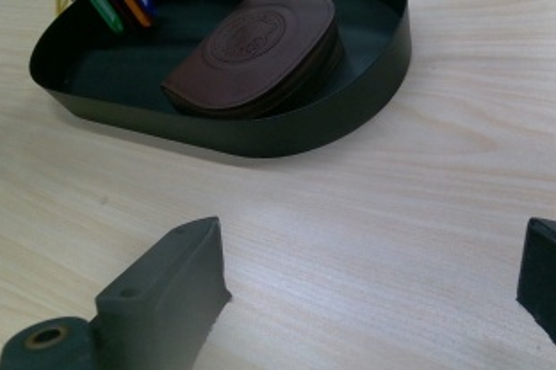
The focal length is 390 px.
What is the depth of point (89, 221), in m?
0.226
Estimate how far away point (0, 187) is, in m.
0.266
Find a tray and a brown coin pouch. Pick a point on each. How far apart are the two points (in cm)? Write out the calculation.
Tray: at (98, 70), depth ~ 31.6 cm
Brown coin pouch: at (264, 61), depth ~ 21.4 cm
Difference in the image plane ~ 15.9 cm
Depth difference = 31.6 - 21.4 = 10.2 cm
Total distance = sqrt(difference in the image plane**2 + depth difference**2) = sqrt(15.9**2 + 10.2**2) = 18.9 cm
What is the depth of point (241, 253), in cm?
18.9
